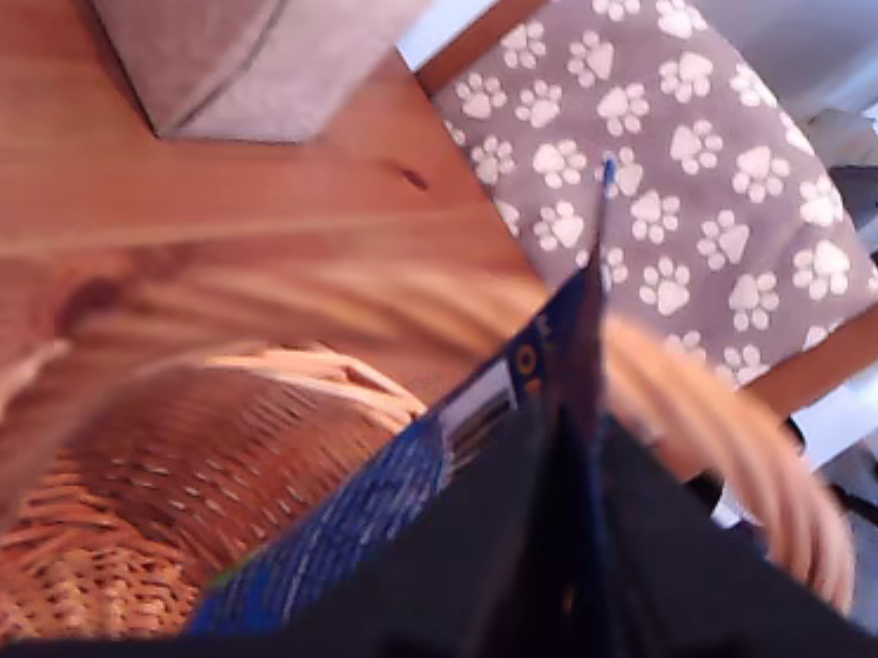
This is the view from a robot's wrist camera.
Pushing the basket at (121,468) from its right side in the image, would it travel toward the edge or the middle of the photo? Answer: The edge.
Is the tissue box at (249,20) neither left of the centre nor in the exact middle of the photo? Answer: No.
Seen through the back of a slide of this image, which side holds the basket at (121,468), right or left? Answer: Right.
